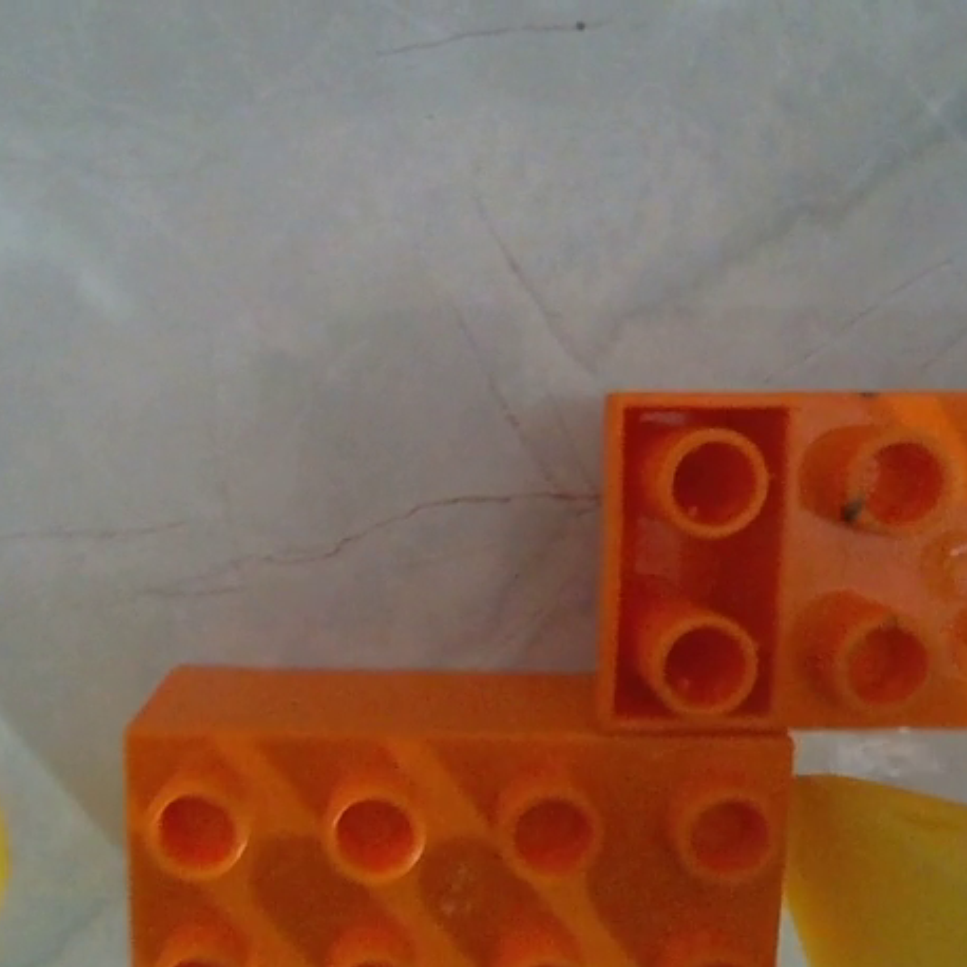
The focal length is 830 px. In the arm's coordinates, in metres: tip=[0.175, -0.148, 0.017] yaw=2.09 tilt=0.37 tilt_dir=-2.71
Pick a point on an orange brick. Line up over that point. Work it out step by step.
Orange brick: at (457, 824)
Going straight down, the gripper lands at: (387, 823)
Error right in the picture ≈ 0.005 m
Error up in the picture ≈ 0.007 m
Picture right, in the arm's axes = (cos(yaw), sin(yaw)) = (cos(2.09), sin(2.09)) = (-0.496, 0.868)
Picture up, in the arm's axes = (-sin(yaw), cos(yaw)) = (-0.868, -0.496)
Move = error right × picture right + error up × picture up = 0.005 × (-0.496, 0.868) + 0.007 × (-0.868, -0.496) = (-0.009, 0.001) m
New position = tip + move = (0.175, -0.148) + (-0.009, 0.001) = (0.166, -0.147) m
Distance to move = √((-0.009)² + 0.001²) = 0.009 m
Lined up before the move (within 0.02 m)? 0.009 < 0.02, so yes
